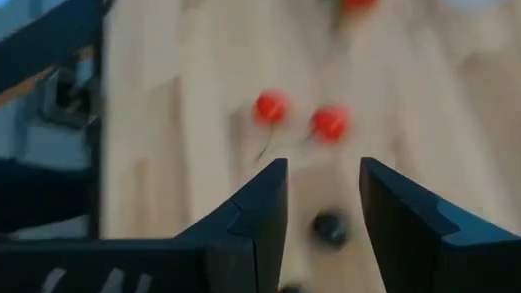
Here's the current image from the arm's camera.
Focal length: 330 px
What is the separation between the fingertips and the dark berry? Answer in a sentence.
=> It's 11.0 cm.
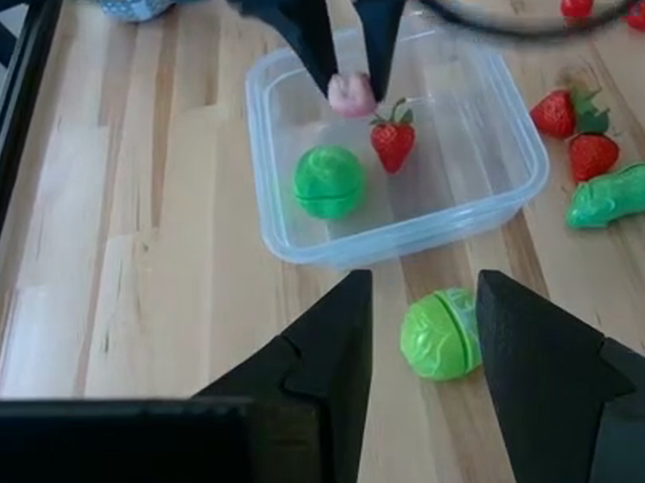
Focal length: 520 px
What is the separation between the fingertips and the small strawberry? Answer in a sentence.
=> It's 26.2 cm.
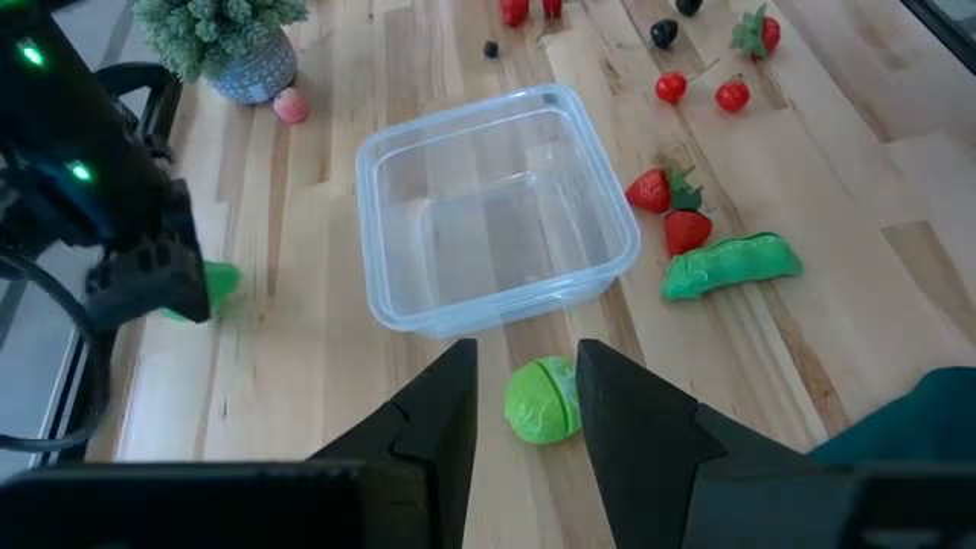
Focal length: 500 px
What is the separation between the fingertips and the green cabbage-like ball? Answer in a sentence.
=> It's 19.0 cm.
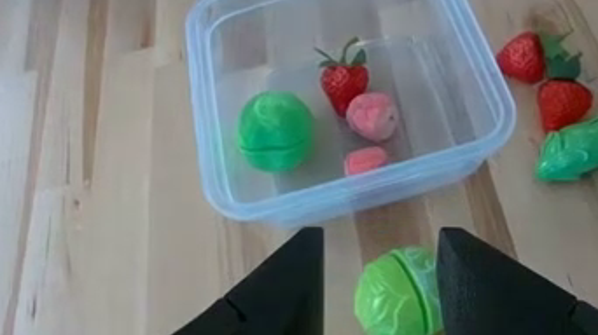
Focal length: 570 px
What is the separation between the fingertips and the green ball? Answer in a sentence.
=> It's 24.7 cm.
